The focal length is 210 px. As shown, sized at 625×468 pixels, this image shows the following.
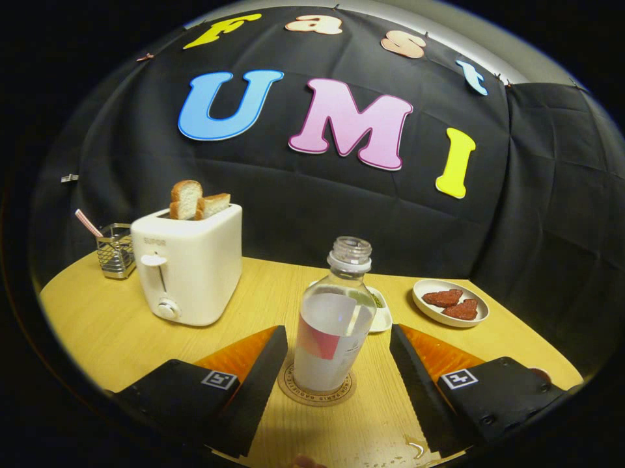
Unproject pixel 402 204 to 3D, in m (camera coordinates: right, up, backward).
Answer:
(0.286, 0.113, -0.641)

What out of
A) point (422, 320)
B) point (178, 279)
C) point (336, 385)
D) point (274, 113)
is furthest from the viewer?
point (274, 113)

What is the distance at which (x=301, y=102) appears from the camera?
1.672ft

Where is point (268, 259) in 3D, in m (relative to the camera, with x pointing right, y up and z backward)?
(-0.134, -0.087, -0.629)

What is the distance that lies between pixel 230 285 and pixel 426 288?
447 millimetres

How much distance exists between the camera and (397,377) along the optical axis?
0.651 ft

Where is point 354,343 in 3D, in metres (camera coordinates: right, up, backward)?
(0.028, -0.093, -0.135)

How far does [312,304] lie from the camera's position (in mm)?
139

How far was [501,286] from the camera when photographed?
63.8 centimetres

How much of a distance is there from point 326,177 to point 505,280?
902 millimetres

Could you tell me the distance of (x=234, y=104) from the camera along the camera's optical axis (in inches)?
19.00

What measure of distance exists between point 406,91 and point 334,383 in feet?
2.87

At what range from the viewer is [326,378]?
151 mm

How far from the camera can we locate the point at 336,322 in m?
0.13

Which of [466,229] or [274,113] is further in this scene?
[466,229]

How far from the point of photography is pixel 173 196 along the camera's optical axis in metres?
0.29

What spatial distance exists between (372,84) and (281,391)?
858 millimetres

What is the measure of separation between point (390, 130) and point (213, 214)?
0.57 meters

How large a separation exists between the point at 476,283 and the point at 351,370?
0.90 m

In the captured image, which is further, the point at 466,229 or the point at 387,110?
the point at 466,229

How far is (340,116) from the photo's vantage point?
536 millimetres

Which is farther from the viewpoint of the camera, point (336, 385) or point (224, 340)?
point (224, 340)

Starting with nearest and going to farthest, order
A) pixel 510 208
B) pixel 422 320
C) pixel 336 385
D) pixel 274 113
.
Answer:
pixel 336 385 < pixel 422 320 < pixel 274 113 < pixel 510 208
